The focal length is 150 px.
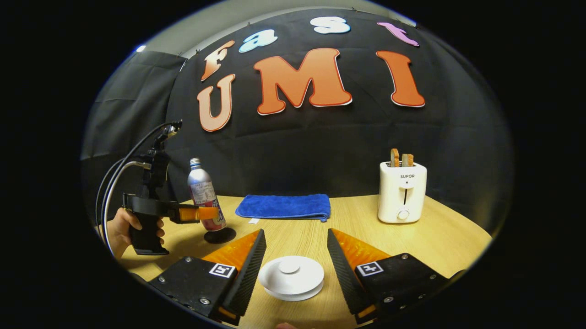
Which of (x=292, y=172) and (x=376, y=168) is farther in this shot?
(x=292, y=172)

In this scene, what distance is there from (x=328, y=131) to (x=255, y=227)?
41.5 cm

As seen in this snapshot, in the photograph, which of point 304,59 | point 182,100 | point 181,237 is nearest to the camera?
point 181,237

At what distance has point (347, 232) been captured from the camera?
0.296 meters

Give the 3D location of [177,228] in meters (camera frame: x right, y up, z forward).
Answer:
(-0.378, -0.220, 0.319)

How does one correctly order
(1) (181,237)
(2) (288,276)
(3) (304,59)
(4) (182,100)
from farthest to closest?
(4) (182,100), (3) (304,59), (1) (181,237), (2) (288,276)

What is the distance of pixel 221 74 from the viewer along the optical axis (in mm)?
541

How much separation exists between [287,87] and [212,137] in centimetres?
44.7

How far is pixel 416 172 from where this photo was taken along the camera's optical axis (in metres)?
0.232

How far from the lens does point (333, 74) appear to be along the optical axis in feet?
1.329

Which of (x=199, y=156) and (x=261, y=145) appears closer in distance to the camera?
(x=261, y=145)

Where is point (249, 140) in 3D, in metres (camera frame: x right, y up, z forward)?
(-0.182, 0.132, 0.572)

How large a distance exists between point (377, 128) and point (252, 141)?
47.6 cm

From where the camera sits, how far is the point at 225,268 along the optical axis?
63mm

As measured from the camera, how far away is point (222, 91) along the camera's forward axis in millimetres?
559

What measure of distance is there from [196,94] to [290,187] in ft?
2.705

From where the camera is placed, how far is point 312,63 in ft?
1.353

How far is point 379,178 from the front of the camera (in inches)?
18.57

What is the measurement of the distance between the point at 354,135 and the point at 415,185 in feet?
0.935

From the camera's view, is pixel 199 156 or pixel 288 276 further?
pixel 199 156

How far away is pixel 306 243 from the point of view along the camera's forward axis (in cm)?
27.7

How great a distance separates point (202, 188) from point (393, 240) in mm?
419

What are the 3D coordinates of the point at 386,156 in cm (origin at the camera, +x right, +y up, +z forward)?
(32.0, 4.9, 43.7)
